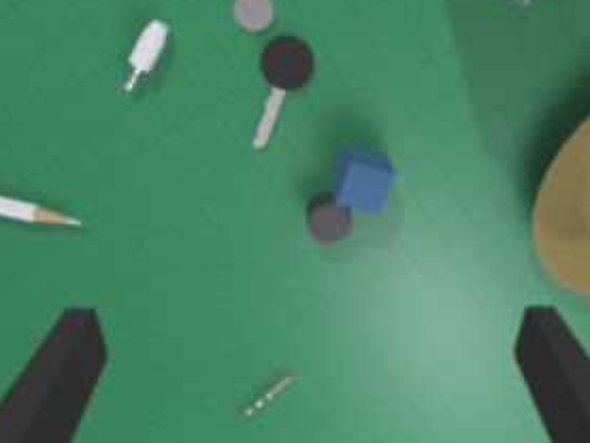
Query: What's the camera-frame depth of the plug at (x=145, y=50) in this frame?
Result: About 24.4 centimeters
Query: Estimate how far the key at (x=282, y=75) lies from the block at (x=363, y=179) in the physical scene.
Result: About 6.6 centimeters
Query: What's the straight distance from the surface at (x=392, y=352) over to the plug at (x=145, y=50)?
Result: About 25.5 centimeters
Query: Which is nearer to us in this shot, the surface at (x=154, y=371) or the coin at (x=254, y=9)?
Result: The coin at (x=254, y=9)
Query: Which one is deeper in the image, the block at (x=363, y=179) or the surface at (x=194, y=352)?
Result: The surface at (x=194, y=352)
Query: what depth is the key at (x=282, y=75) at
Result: About 25.9 centimeters
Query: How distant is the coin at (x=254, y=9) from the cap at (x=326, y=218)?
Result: About 11.3 centimeters
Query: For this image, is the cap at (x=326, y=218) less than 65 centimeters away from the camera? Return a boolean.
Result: True
